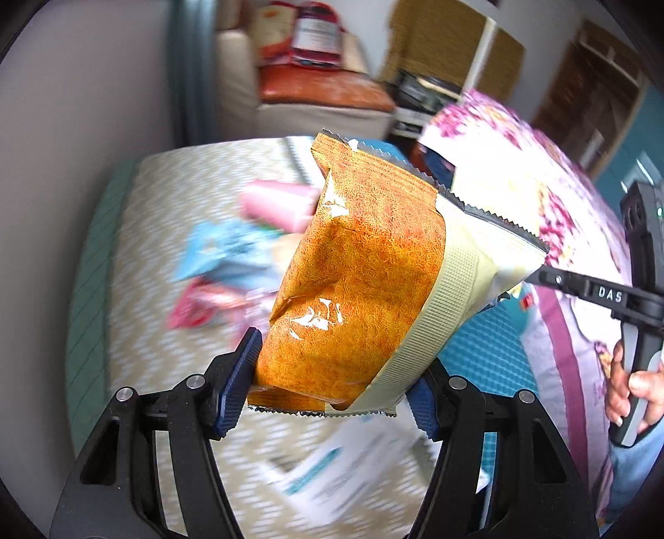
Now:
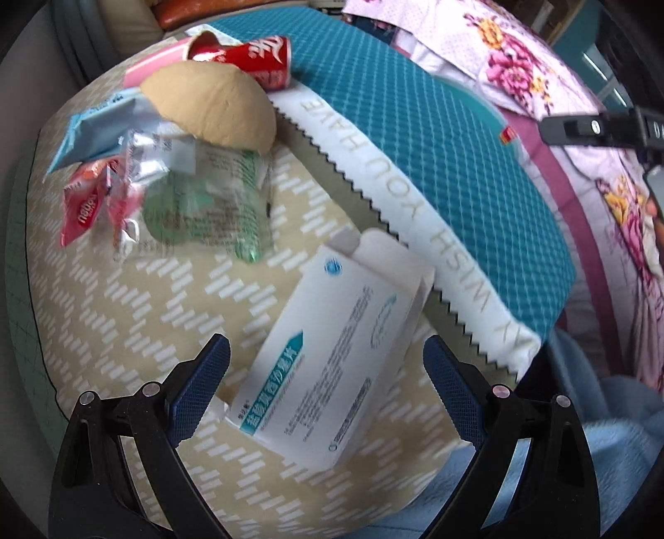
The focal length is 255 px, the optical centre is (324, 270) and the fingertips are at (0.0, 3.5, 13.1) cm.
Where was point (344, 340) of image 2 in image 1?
[362, 456]
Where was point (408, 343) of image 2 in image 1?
[395, 465]
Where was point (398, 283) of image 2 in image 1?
[401, 430]
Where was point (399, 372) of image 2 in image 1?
[384, 481]
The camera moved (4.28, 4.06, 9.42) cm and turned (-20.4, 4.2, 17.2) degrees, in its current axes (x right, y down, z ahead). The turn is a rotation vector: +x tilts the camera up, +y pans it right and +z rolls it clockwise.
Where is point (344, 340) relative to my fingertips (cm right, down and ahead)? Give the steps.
In image 1: (362, 456)
Lens distortion: too large to triangulate
Depth by eye ≈ 12.1 cm
Right of the camera = (x - centre x) × depth / focal length = (344 - 324) × 12.1 / 255 = 0.9 cm
Down from the camera = (y - centre y) × depth / focal length = (340 - 270) × 12.1 / 255 = 3.3 cm
Offset = (right, down, depth) - fingertips = (0.9, 3.3, 12.1) - (0.0, 3.5, 13.1) = (0.9, -0.2, -1.0) cm
Is that point where the fingertips would close? yes
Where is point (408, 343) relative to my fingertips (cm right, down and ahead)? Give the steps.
In image 1: (395, 465)
Lens distortion: too large to triangulate
Depth by eye ≈ 14.3 cm
Right of the camera ≈ 5.1 cm
Down from the camera ≈ 4.4 cm
Offset = (right, down, depth) - fingertips = (5.1, 4.4, 14.3) - (0.0, 3.5, 13.1) = (5.1, 0.9, 1.2) cm
Is that point where the fingertips would close? no
